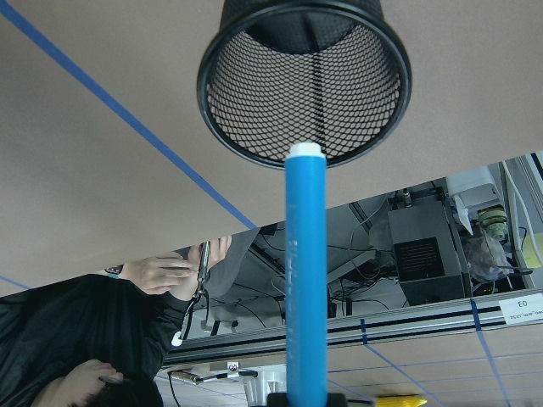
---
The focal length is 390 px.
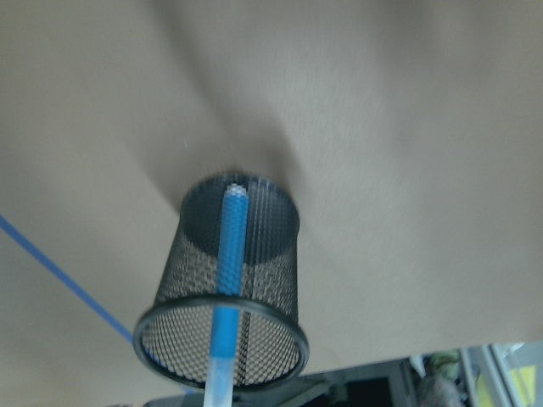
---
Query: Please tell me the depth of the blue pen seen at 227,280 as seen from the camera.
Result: 20.2 cm
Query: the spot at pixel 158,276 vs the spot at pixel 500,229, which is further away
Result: The spot at pixel 158,276
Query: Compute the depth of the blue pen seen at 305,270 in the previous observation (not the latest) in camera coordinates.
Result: 13.0 cm
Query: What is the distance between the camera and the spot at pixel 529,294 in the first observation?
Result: 83.6 cm
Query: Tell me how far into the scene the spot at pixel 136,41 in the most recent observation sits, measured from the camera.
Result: 20.2 cm
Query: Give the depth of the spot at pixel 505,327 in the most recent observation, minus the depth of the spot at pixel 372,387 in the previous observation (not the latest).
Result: -100.2 cm
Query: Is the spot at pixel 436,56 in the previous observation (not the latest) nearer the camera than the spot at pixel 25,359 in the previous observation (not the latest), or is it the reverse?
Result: The spot at pixel 436,56 in the previous observation (not the latest)
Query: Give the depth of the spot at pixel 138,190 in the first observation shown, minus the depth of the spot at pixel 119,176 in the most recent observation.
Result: 13.2 cm
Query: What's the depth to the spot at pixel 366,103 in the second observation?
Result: 22.0 cm
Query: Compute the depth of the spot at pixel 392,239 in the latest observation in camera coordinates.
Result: 28.8 cm
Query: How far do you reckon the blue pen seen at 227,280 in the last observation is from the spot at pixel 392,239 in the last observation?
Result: 14.1 cm
